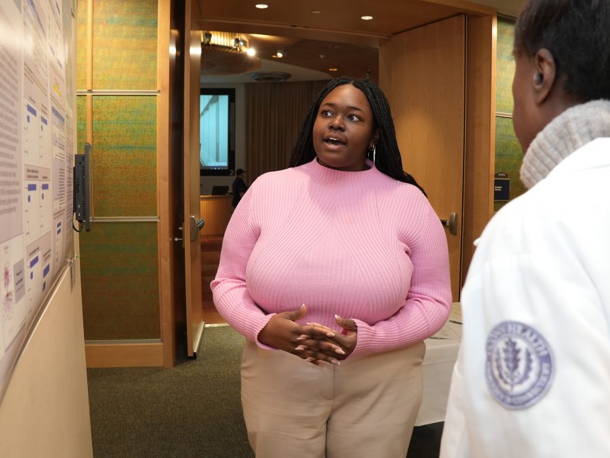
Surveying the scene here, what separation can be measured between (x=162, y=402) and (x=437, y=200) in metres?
2.81

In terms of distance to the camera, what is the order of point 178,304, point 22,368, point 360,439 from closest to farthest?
point 22,368 → point 360,439 → point 178,304

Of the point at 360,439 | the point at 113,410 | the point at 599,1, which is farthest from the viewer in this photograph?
the point at 113,410

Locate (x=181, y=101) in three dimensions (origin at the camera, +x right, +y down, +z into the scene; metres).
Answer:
(-0.97, -1.00, 4.47)

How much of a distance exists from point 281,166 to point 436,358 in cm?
1238

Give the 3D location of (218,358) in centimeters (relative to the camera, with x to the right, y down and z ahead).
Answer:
(-65, 98, 433)

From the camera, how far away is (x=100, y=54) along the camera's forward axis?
3.86m

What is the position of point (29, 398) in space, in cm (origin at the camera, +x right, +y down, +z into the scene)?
(-49, 30, 103)

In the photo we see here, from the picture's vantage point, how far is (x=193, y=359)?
4293 millimetres

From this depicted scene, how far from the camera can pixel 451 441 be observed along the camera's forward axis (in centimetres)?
79

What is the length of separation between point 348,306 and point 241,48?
7351 mm

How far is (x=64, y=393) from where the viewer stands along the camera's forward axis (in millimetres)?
1532

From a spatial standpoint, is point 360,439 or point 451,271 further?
point 451,271

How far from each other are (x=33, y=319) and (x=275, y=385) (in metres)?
0.78

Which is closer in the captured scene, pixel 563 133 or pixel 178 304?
pixel 563 133

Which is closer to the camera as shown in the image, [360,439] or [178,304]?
[360,439]

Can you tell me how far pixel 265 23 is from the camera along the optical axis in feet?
16.1

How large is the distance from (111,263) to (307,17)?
2.56 m

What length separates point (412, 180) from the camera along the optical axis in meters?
1.95

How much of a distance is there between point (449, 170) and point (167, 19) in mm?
2511

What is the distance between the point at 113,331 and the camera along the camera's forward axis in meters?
4.05

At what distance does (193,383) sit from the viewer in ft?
12.5

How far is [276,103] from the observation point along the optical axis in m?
14.6
